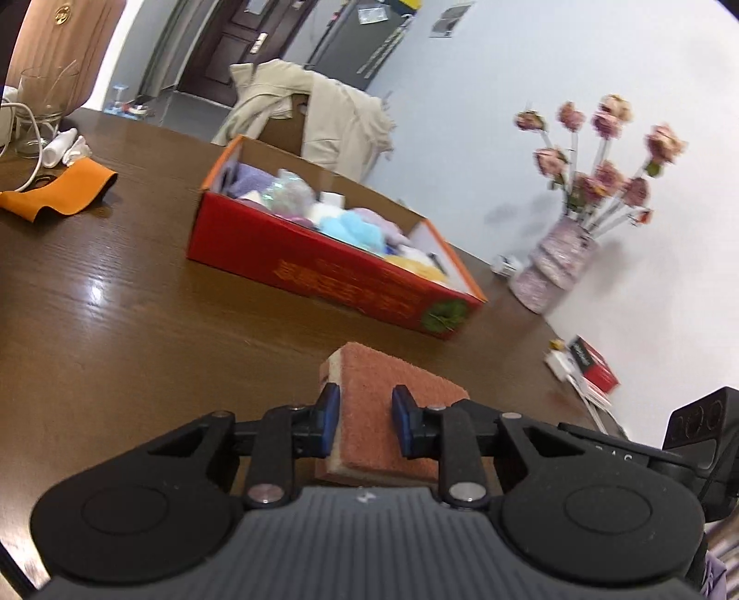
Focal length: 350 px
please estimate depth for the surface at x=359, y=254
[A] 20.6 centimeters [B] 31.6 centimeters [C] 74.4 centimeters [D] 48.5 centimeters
[B]
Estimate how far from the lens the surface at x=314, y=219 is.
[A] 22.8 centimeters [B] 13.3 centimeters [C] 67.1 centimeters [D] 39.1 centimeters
[D]
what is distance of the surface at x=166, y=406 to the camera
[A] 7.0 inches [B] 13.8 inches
[A]
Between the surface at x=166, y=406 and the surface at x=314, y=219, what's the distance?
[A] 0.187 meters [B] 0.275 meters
[B]
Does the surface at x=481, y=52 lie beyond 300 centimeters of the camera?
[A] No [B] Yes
[A]
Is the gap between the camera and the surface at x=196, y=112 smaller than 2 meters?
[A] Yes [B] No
[B]
